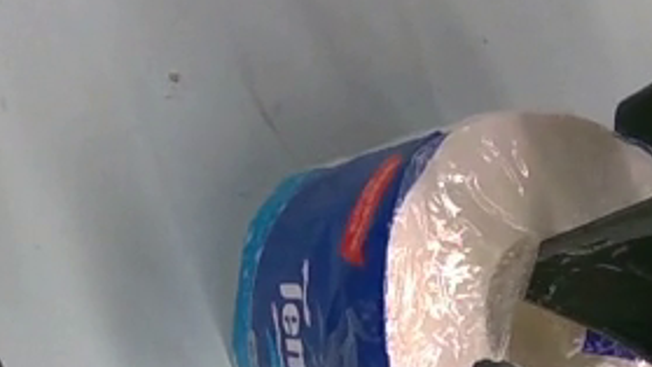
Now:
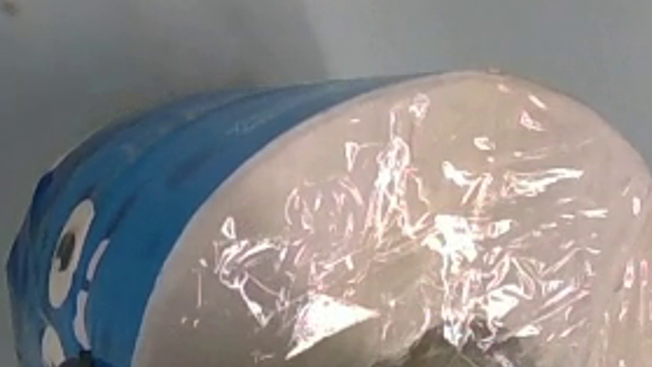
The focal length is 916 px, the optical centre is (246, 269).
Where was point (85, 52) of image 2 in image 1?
[214, 105]
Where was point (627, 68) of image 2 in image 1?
hidden
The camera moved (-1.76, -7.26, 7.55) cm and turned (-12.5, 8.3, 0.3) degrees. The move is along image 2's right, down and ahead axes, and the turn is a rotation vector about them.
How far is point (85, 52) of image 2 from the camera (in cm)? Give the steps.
In image 1: (214, 105)
Lens distortion: small
With the camera's turn undone = (214, 105) rotated by (12.5, -8.3, -0.3) degrees = (71, -118)
Parallax in y = -118 - 52 = -170 px
Pixels from centre = -118 - 269 = -387 px
Depth = (focal length · move down - pixels from centre · move ahead) / parallax = (916 · (-7.26) - (-387) · 7.55) / (-170) = (-6650.16 - (-2921.85)) / (-170) = -3728.31 / (-170) = 21.9 cm
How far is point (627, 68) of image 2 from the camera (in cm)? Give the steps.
In image 1: hidden, so can't triangulate
Depth ≈ 30.1 cm
